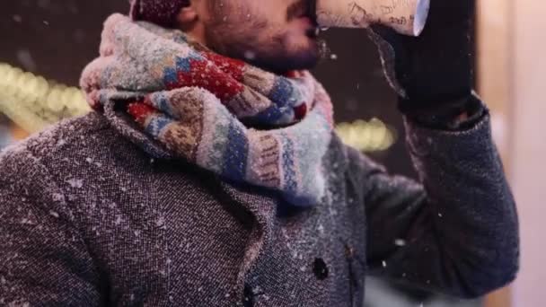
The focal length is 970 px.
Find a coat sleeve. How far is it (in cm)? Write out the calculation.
Position in the image: (442, 214)
Edge pixels: (406, 121), (476, 295)
Size in the image = √((476 − 406)² + (295 − 121)²) = 188 px
True size ≈ 27.9 cm
Depth = focal length × true size ÷ size in the image = 970 × 27.9 ÷ 188 = 144.0 cm
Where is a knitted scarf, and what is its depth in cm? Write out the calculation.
Position in the image: (215, 108)
Edge pixels: (101, 52), (321, 160)
Size in the image = √((321 − 101)² + (160 − 52)²) = 245 px
True size ≈ 30.9 cm
Depth = focal length × true size ÷ size in the image = 970 × 30.9 ÷ 245 = 122.3 cm
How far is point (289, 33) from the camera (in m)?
1.30
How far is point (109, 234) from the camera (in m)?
1.15
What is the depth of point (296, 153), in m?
1.23
